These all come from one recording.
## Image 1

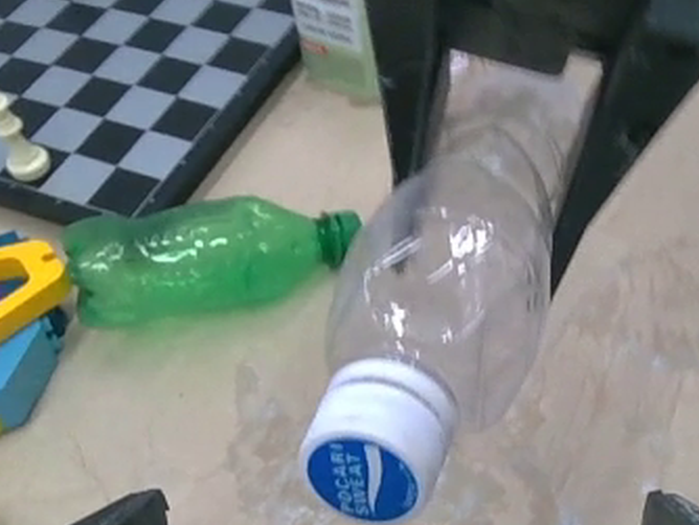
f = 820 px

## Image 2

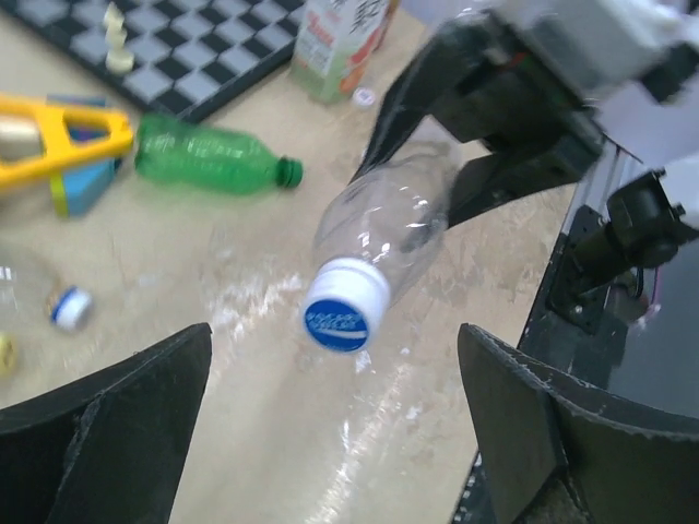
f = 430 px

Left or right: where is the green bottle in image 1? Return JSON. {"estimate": "left"}
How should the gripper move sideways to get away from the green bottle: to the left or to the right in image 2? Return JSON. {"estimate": "right"}
